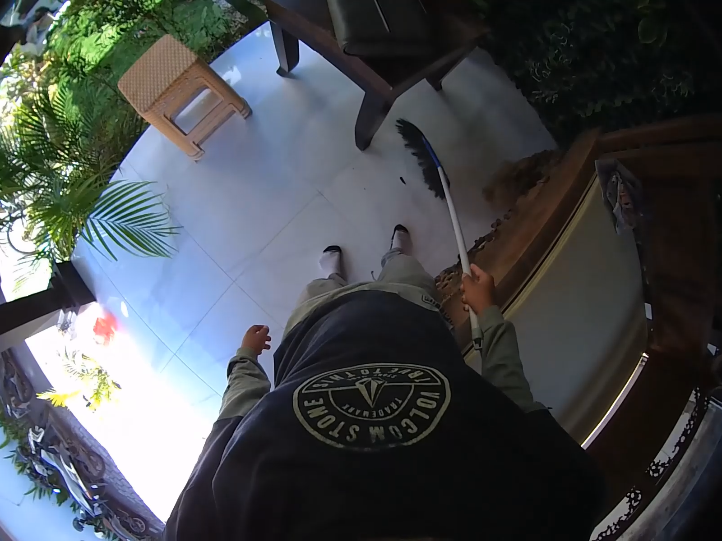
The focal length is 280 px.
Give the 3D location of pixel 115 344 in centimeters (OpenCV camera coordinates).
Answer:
(-169.4, 51.3, 130.5)

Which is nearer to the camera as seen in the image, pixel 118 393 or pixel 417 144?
pixel 417 144

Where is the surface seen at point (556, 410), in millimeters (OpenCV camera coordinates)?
(745, 512, 749)

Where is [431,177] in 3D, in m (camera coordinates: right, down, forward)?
(0.358, -0.468, 1.311)

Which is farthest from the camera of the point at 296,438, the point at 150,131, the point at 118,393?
the point at 118,393

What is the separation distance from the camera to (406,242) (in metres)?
1.354

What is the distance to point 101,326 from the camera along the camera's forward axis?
1.144 m

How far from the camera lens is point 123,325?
4.205ft

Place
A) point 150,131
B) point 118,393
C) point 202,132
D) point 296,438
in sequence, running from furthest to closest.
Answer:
point 118,393 > point 150,131 > point 202,132 > point 296,438

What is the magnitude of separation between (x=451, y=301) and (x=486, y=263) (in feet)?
0.599

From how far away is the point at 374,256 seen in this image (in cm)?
135.5

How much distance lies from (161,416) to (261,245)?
1646mm

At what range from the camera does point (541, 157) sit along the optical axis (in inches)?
44.35

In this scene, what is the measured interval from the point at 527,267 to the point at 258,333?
78.5cm

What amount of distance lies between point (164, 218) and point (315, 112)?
986 millimetres

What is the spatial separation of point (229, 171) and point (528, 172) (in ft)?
4.891

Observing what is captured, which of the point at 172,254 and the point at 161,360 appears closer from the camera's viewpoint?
the point at 172,254

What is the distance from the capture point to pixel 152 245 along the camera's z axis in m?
1.118

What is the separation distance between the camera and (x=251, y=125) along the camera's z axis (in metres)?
1.203

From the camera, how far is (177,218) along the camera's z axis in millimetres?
1209

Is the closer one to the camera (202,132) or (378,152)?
(202,132)

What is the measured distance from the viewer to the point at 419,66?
2.318 ft

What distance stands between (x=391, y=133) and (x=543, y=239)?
2.797 ft
